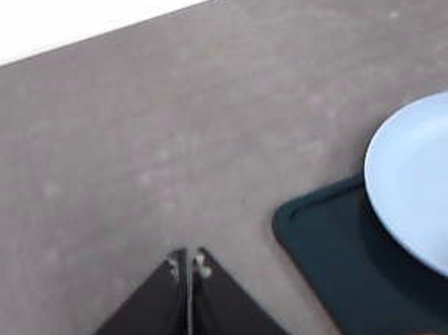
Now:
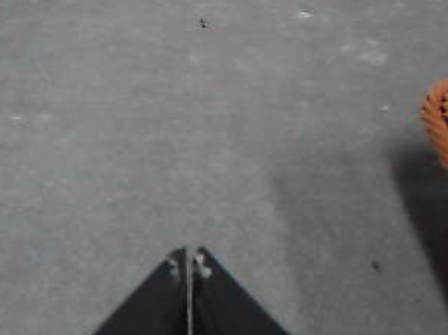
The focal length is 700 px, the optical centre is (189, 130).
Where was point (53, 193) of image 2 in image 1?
out of view
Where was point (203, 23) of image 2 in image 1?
out of view
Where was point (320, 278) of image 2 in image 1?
out of view
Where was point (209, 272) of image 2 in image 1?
on the gripper
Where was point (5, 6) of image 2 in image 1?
out of view
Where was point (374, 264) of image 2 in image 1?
out of view
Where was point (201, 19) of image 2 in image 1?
out of view
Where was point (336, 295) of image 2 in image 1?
out of view
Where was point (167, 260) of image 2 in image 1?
on the gripper
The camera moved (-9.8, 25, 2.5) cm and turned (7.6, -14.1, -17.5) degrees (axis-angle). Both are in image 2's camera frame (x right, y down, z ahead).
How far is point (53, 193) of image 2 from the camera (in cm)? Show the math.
Match in image 1: out of view, so can't triangulate
Depth by eye ≈ 36.0 cm
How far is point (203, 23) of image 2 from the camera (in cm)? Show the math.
Match in image 1: out of view, so can't triangulate
Depth by eye ≈ 52.5 cm
